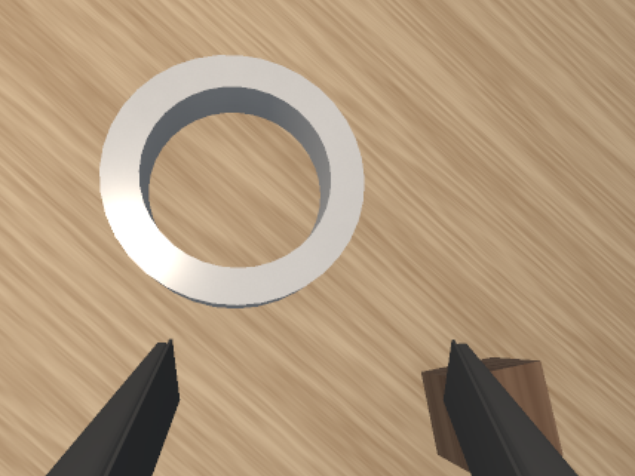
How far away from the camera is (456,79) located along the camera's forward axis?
9.83 inches

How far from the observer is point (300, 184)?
22.3 cm

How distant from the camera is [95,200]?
0.672 feet

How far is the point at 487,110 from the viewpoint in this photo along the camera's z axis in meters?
0.25

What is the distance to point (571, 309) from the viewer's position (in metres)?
0.23

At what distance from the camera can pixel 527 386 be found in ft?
0.61

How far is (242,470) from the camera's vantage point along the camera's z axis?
7.63 inches

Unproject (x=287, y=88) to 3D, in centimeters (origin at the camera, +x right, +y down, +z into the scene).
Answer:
(-1.3, -6.3, 20.5)

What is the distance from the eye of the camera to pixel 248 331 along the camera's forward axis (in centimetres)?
20.5

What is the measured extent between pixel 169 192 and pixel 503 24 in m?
0.20

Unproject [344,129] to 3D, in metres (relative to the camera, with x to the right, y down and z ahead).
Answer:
(0.012, -0.046, 0.206)

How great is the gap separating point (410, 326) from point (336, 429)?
0.06 meters

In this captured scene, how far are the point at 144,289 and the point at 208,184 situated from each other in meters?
0.05

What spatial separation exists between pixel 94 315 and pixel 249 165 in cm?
9.2

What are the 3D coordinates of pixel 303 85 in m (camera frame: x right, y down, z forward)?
(-0.006, -0.065, 0.207)

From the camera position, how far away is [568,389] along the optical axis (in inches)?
8.93

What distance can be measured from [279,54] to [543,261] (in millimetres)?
165
